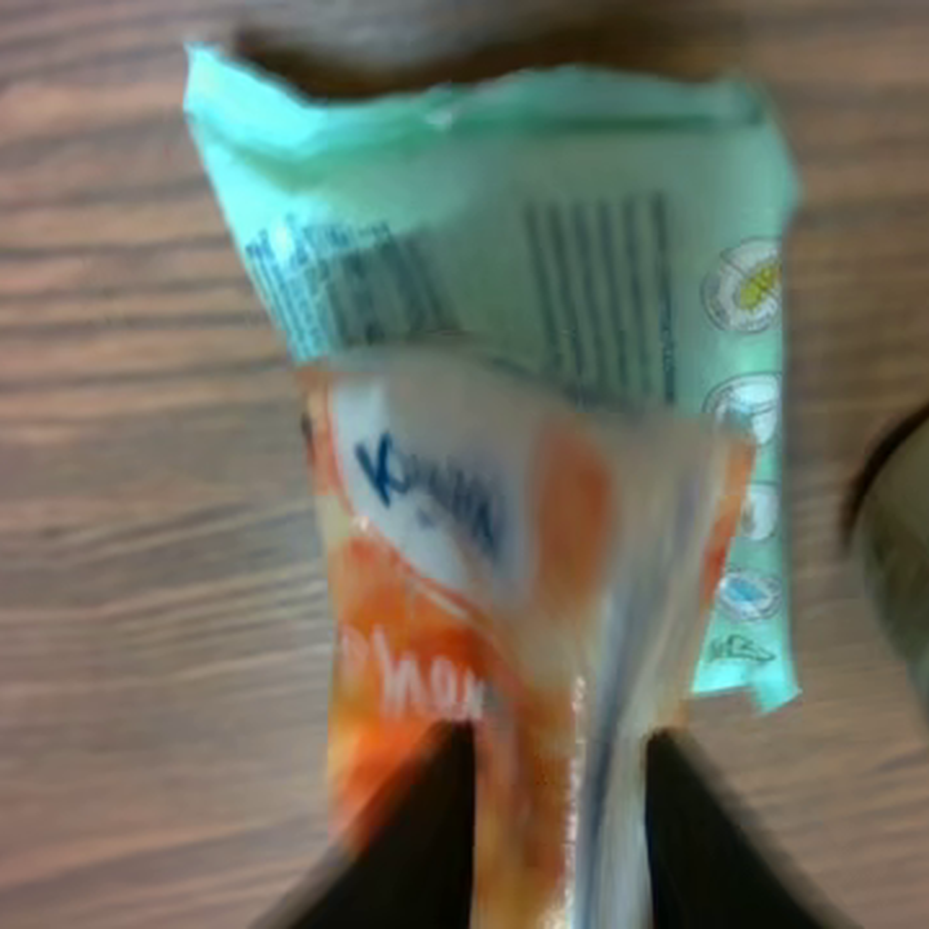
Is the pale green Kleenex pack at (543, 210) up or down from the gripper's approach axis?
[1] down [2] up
2

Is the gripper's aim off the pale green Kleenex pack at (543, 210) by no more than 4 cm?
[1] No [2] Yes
1

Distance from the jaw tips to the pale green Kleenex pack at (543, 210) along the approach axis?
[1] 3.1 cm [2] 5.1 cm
1

